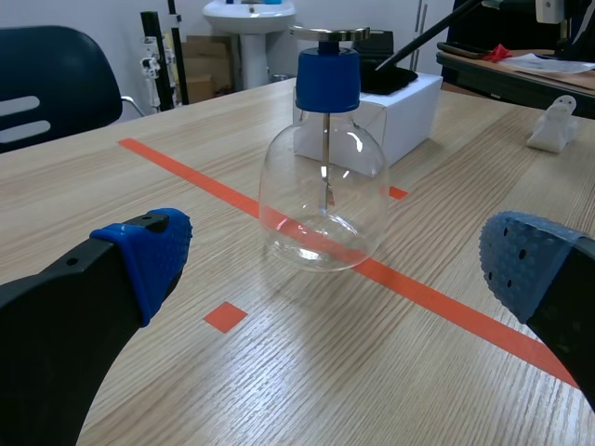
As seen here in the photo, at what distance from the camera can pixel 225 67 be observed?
8.001ft

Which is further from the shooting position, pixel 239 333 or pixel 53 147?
pixel 53 147

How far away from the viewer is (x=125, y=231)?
0.083 meters

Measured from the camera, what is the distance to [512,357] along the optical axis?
209mm

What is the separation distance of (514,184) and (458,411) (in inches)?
11.26

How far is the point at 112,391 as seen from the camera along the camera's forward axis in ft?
0.612

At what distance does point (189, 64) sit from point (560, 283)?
8.615ft

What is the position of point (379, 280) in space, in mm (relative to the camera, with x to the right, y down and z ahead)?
(56, 36, 260)

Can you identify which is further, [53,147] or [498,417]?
[53,147]

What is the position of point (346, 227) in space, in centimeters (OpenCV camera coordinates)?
(2.8, -0.1, 22.3)

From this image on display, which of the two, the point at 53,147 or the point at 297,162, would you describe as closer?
the point at 297,162

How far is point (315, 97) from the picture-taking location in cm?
20.5

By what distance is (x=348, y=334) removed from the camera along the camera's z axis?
0.722 feet

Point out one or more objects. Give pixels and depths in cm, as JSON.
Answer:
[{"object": "flask", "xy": [324, 185], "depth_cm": 21.5}]

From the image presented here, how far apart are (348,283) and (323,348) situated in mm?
58

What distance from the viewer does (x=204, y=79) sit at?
2293mm

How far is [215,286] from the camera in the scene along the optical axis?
25.2cm

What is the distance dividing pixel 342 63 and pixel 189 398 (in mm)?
193
